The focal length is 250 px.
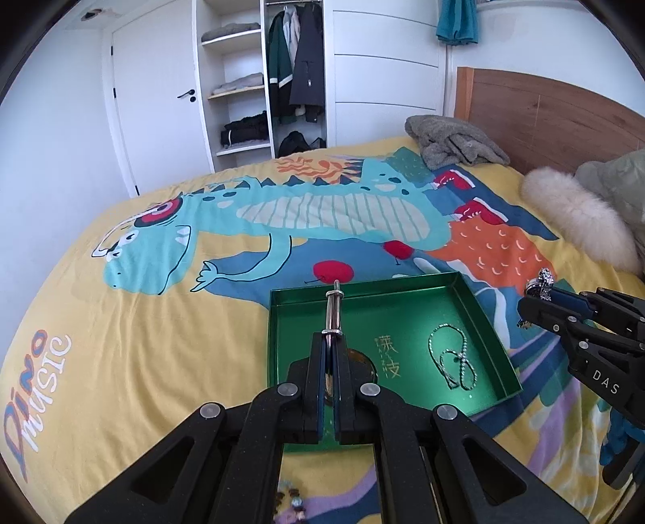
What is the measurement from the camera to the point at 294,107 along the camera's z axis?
1236 mm

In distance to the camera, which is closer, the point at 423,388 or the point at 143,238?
the point at 423,388

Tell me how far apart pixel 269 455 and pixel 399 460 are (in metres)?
0.030

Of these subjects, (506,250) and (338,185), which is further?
(338,185)

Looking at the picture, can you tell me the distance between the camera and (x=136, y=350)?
293mm

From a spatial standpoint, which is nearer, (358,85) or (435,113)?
(358,85)

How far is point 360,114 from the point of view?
1.196 meters

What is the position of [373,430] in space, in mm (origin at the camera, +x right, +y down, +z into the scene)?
(13, 44, 60)

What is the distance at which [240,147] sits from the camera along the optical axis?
1329mm

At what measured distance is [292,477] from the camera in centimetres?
19.5

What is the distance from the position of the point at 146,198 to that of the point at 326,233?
87.2 centimetres

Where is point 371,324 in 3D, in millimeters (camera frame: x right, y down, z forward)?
(60, 69, 340)

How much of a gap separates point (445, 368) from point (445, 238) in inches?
11.42

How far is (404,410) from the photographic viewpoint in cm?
6.3

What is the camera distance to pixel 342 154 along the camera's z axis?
0.963 metres

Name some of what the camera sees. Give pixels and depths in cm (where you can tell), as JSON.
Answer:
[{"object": "silver chain necklace", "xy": [454, 363]}, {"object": "dinosaur bedspread", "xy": [141, 323], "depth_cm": 33.1}]

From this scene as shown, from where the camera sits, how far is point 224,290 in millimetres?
388

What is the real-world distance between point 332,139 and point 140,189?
184.6 cm
